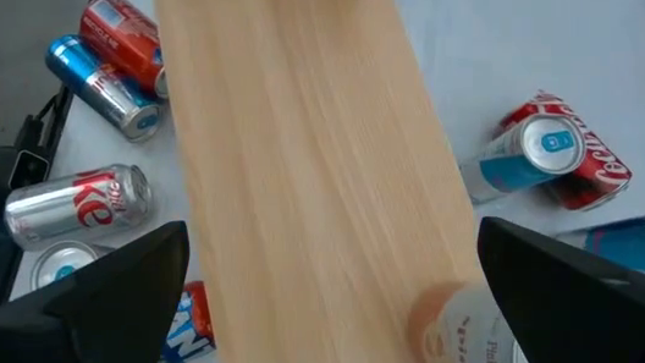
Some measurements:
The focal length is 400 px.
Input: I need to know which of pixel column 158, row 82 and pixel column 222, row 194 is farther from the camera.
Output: pixel column 158, row 82
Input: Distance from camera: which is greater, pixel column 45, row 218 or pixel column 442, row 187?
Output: pixel column 45, row 218
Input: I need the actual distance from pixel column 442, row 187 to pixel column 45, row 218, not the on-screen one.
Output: about 34.6 cm
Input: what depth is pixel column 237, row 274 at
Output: about 26.8 cm
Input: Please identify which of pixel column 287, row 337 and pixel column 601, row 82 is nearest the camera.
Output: pixel column 287, row 337
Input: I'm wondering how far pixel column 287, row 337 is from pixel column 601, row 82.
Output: about 48.3 cm
